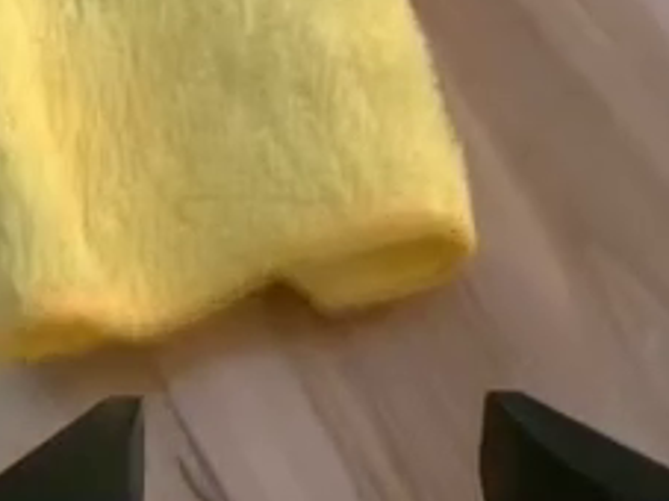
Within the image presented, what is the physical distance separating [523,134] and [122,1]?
0.072 m

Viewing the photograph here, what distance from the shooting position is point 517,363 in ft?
0.502

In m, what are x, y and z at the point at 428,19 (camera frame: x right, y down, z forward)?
(0.017, -0.042, 0.178)

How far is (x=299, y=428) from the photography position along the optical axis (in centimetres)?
15.2

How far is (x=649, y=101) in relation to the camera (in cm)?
16.9

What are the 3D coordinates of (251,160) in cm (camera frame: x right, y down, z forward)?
(-1.3, -1.4, 14.8)

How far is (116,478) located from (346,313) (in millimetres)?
76

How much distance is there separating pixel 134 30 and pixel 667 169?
0.298 ft

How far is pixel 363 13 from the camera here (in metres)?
0.153

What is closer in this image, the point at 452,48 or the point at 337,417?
the point at 337,417

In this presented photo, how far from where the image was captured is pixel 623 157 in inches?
6.50

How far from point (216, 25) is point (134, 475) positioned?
0.085 m

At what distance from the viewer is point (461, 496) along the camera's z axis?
14.6 cm

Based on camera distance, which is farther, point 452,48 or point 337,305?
point 452,48

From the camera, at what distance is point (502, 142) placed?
16.8 cm

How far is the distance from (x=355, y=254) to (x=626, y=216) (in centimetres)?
4.6

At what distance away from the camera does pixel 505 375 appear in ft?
0.501

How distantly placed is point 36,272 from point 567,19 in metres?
0.103

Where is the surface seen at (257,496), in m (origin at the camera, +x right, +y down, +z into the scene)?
(-0.012, 0.038, 0.148)

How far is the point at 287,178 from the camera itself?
0.146 m
